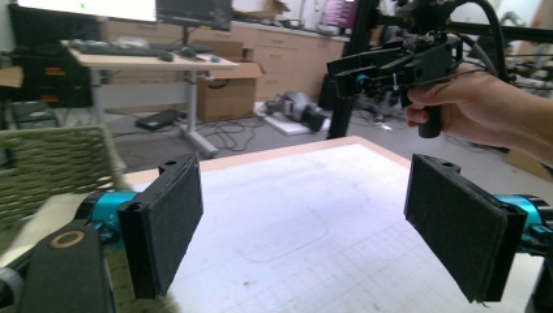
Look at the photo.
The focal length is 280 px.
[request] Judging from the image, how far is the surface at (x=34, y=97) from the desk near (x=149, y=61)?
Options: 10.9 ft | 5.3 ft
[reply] 5.3 ft
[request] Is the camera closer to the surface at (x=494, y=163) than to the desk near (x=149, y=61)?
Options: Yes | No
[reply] No
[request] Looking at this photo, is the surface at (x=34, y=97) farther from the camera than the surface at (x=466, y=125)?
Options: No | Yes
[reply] Yes
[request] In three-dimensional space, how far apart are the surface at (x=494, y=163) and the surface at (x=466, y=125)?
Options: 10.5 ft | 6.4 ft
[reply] 10.5 ft
